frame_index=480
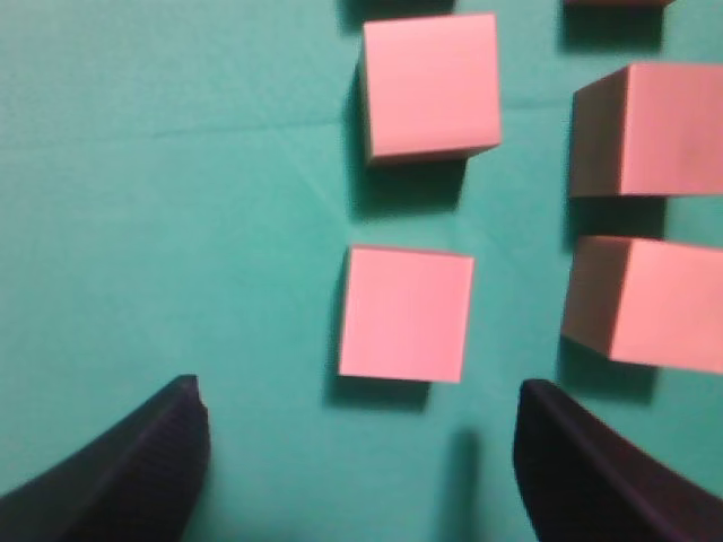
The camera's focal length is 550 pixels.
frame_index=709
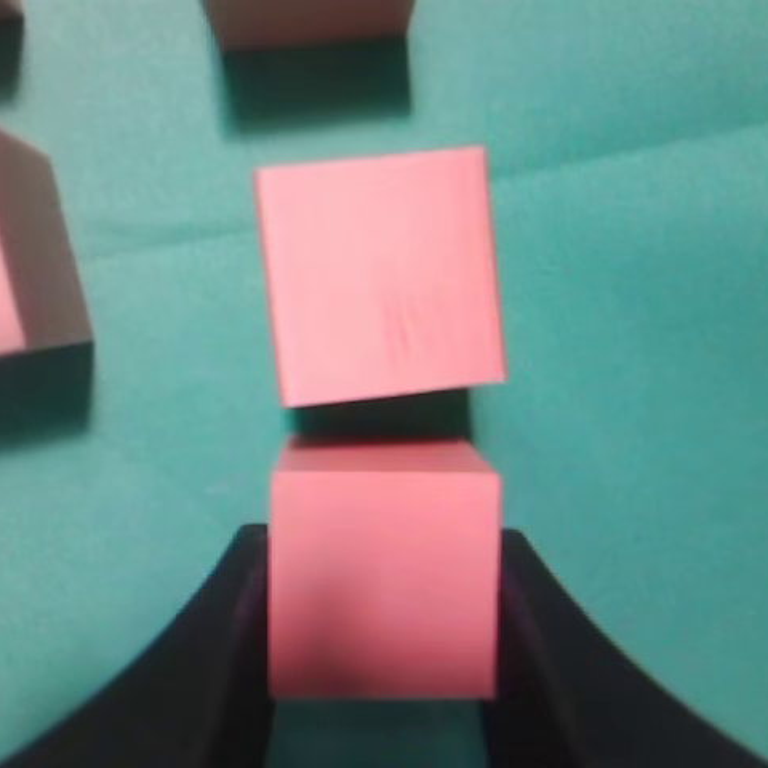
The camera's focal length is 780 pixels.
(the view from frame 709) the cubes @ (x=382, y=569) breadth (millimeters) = 29
